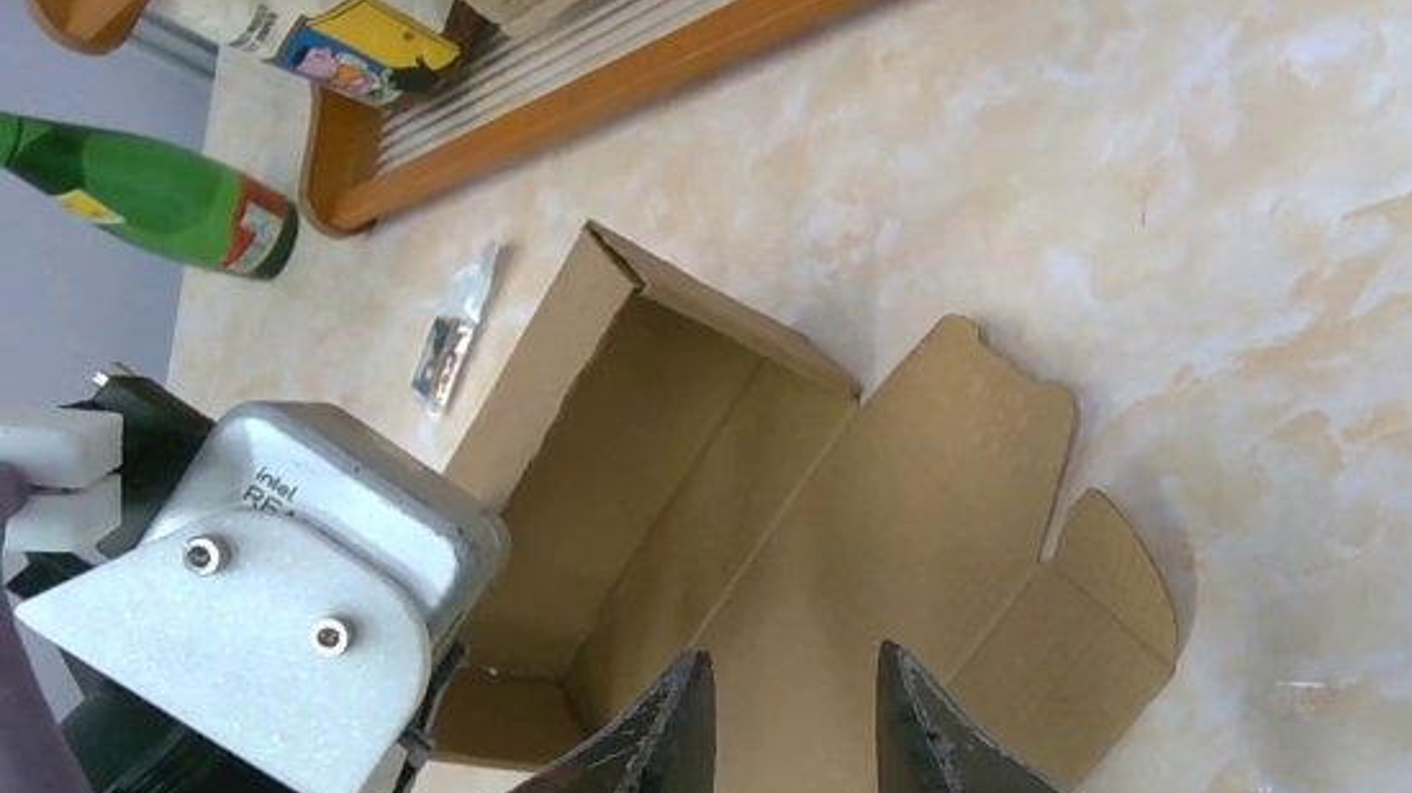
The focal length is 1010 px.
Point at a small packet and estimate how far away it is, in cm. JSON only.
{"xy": [465, 301], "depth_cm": 51.4}
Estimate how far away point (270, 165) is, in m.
0.705
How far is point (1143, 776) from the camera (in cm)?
27.2
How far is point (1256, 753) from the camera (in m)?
0.256
